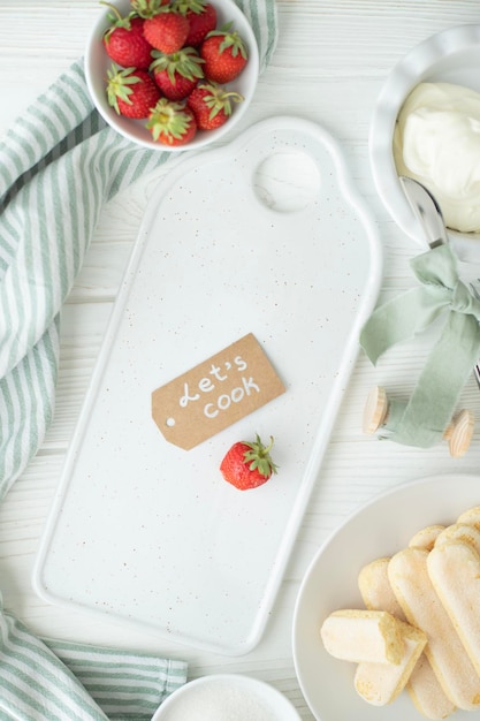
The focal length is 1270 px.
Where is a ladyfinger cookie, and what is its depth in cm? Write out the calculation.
Location: (423, 667)
Opposite edges: (370, 563), (429, 718)
Apparent span = √((429 − 370)² + (718 − 563)²) = 166 px
True span ≈ 10.7 cm
Depth = focal length × true span ÷ apparent span = 1270 × 10.7 ÷ 166 = 81.9 cm
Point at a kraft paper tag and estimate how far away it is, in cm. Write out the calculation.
Location: (215, 394)
Opposite edges: (159, 427), (268, 361)
Apparent span = √((268 − 159)² + (427 − 361)²) = 127 px
True span ≈ 8.3 cm
Depth = focal length × true span ÷ apparent span = 1270 × 8.3 ÷ 127 = 83.0 cm
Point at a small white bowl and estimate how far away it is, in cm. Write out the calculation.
Location: (226, 700)
Opposite edges: (161, 704), (289, 701)
Apparent span = √((289 − 161)² + (704 − 701)²) = 128 px
True span ≈ 8.3 cm
Depth = focal length × true span ÷ apparent span = 1270 × 8.3 ÷ 128 = 82.4 cm
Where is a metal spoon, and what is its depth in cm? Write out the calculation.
Location: (425, 211)
Opposite edges: (404, 175), (442, 244)
Apparent span = √((442 − 404)² + (244 − 175)²) = 79 px
True span ≈ 4.8 cm
Depth = focal length × true span ÷ apparent span = 1270 × 4.8 ÷ 79 = 77.2 cm
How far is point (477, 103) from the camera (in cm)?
79.4
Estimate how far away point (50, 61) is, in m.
0.804
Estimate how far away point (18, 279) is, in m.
0.788
